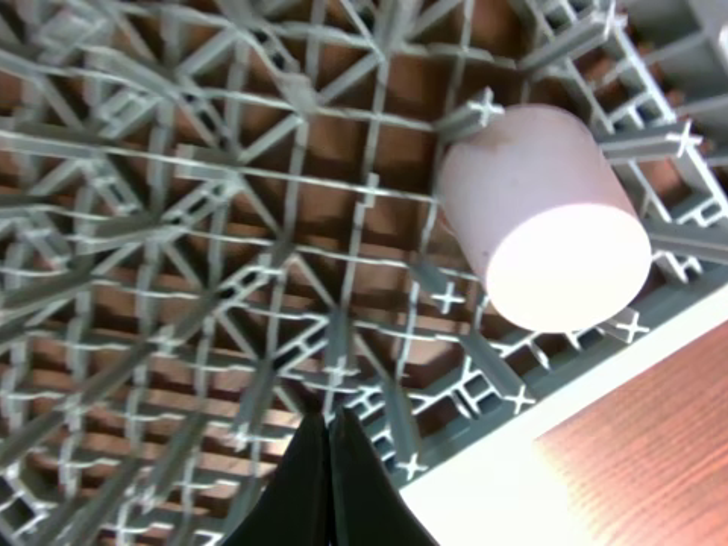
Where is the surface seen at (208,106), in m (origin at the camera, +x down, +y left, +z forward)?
(-0.089, 0.083, 0.256)

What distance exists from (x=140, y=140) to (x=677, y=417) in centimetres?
35.9

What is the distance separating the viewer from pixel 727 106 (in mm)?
241

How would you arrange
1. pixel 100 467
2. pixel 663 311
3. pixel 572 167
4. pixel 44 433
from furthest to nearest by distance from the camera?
1. pixel 100 467
2. pixel 663 311
3. pixel 44 433
4. pixel 572 167

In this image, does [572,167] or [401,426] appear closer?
[572,167]

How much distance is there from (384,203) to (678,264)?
0.531ft

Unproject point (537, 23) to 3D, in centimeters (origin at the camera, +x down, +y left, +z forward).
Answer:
(-12.7, -8.8, 25.7)

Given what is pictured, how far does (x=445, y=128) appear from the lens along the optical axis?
0.245m

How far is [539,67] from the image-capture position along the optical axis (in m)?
0.245

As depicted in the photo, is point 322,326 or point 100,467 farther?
point 100,467

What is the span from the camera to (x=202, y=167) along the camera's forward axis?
0.260 metres

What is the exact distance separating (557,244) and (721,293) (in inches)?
5.78

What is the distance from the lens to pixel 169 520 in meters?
0.299

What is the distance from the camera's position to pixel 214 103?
260mm

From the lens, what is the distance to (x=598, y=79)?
0.265 meters

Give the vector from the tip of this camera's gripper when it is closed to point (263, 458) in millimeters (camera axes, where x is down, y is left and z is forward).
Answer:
(81, 54, 207)

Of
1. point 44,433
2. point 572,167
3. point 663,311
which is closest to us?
point 572,167

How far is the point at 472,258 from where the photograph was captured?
0.677 ft

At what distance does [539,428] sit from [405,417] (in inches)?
3.23

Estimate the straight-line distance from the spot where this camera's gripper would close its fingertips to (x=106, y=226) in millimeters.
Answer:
158

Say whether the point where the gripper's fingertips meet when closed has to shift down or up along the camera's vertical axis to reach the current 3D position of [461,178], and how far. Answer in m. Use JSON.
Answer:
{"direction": "up", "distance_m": 0.077}

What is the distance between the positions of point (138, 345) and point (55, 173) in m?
0.106

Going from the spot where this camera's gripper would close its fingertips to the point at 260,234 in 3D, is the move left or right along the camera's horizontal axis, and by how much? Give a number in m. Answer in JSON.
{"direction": "left", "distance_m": 0.050}

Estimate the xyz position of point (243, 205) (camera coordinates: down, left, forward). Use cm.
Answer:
(-3.8, 6.8, 27.0)

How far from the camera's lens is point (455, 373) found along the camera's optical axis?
29.1cm

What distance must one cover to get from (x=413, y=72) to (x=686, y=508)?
0.318 m

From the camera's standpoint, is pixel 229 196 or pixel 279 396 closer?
pixel 229 196
